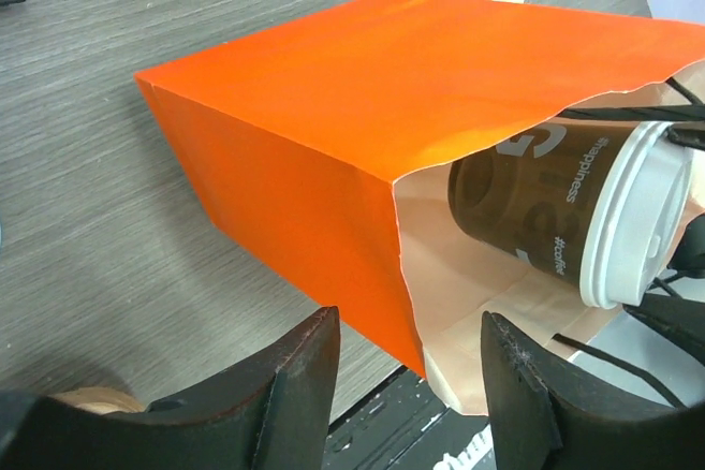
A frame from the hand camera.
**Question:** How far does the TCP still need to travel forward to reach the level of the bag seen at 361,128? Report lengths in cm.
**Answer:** 5.9 centimeters

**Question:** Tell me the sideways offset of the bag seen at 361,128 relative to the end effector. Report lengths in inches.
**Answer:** left: 0.7 inches

